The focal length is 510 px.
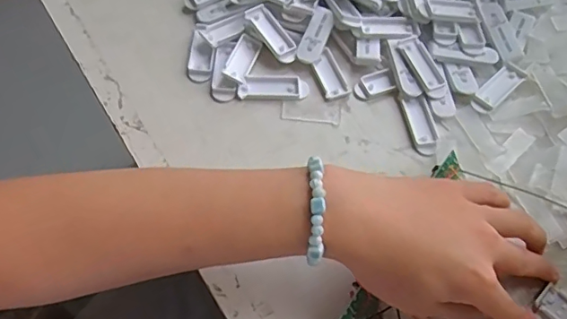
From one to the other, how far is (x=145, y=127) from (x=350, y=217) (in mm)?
206

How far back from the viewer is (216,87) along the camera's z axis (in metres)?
0.42

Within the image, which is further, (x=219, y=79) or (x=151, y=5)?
(x=151, y=5)

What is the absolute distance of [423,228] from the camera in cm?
28.6

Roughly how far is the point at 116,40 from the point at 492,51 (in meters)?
0.33

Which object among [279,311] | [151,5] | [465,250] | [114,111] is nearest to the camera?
[465,250]

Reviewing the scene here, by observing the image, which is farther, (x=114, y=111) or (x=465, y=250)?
(x=114, y=111)

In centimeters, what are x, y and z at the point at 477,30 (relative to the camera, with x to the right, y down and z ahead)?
(16.8, -11.2, 44.1)

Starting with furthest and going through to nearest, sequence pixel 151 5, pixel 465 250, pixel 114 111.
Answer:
pixel 151 5
pixel 114 111
pixel 465 250

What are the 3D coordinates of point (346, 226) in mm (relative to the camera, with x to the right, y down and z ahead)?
(35, 37, 279)

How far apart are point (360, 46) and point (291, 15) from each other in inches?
2.59

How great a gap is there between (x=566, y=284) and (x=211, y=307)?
41.8 centimetres

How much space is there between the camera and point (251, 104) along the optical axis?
1.378ft

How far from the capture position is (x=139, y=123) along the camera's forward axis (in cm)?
40.9

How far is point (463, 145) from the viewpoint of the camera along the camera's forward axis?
40.2 cm

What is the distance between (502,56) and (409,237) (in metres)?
0.23

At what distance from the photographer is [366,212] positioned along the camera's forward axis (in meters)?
0.28

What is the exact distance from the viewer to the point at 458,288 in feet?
0.93

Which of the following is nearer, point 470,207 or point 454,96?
point 470,207

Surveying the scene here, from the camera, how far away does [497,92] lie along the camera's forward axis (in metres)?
0.42

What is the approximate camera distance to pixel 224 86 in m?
0.42

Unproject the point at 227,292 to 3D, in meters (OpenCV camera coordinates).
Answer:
(-0.038, 0.090, 0.345)

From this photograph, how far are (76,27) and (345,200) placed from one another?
12.41 inches
